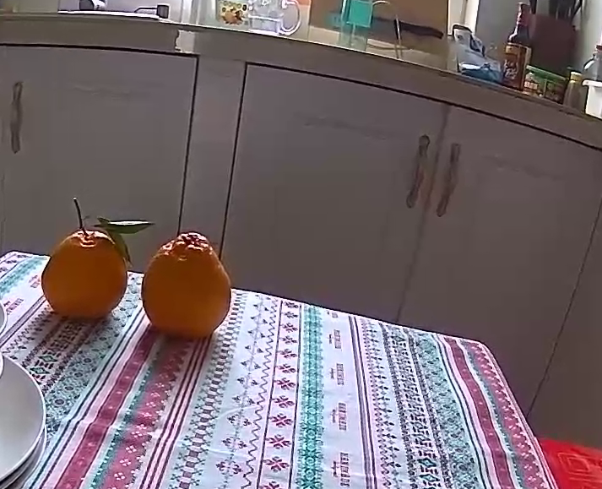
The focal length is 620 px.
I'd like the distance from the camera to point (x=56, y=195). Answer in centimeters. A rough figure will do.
118 centimeters
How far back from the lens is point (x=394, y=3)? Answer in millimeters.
1506 millimeters
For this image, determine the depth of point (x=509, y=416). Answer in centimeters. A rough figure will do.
55 centimeters
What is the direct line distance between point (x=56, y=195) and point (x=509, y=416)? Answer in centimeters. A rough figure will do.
96 centimeters
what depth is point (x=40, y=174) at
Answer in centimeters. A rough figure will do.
116 centimeters
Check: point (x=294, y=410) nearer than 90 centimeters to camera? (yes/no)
yes
